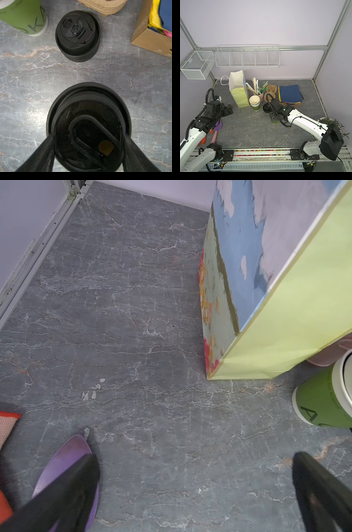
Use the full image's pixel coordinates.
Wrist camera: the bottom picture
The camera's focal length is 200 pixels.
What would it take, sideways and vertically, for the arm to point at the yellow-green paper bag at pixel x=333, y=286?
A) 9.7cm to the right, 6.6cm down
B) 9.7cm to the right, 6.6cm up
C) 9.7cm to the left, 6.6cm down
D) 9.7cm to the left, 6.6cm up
B) 9.7cm to the right, 6.6cm up
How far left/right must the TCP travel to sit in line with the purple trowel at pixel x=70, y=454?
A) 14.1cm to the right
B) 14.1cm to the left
B) 14.1cm to the left
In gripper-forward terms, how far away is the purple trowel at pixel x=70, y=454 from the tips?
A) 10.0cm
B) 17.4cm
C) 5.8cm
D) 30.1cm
A) 10.0cm
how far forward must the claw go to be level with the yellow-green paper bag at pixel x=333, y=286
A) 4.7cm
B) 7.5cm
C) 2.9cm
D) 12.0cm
B) 7.5cm
